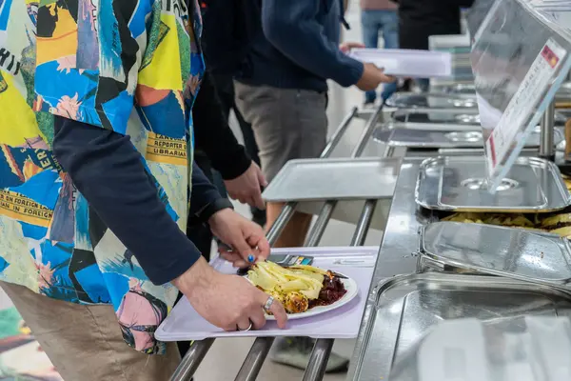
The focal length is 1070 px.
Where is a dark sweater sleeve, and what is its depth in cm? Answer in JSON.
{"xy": [124, 196], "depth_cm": 186.6}
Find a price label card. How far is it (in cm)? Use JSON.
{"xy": [522, 105], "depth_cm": 179.6}
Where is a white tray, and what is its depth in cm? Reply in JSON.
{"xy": [305, 327], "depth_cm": 196.2}
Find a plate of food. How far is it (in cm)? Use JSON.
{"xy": [303, 288], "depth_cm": 206.6}
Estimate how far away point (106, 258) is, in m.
2.026
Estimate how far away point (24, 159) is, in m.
2.004
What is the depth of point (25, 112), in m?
1.966
